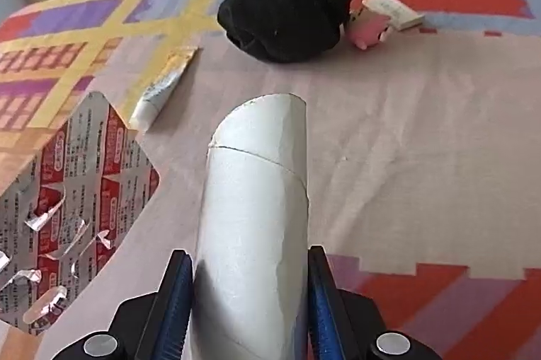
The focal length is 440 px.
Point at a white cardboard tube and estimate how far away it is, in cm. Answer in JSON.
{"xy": [255, 264], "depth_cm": 10.3}
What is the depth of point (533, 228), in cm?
18.1
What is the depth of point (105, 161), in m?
0.154
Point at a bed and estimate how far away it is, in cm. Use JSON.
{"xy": [503, 137], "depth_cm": 22.1}
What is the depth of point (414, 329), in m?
0.166
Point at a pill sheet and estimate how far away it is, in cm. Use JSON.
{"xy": [75, 208], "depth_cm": 14.9}
